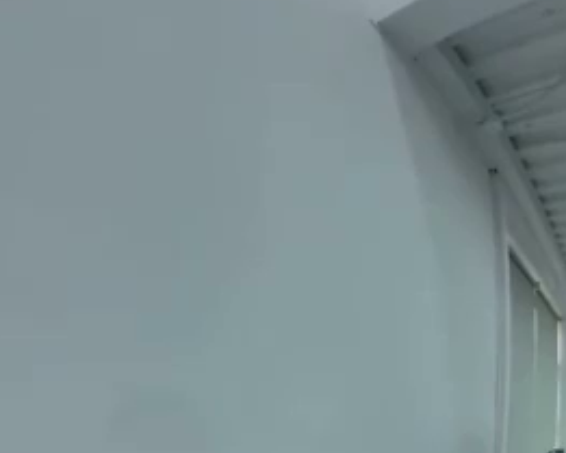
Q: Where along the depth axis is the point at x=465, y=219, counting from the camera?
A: 135.9 cm.
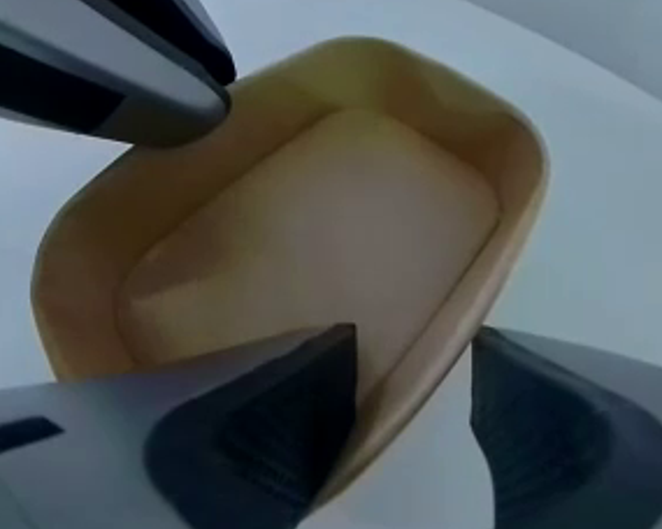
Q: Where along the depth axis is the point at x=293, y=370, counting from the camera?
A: 8.2 cm.
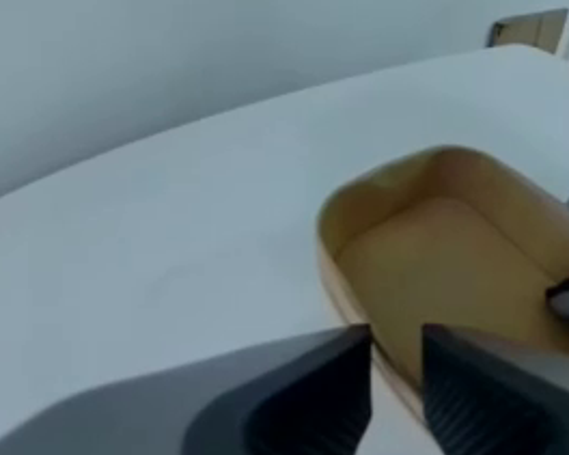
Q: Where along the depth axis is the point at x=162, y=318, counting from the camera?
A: 21.9 cm.
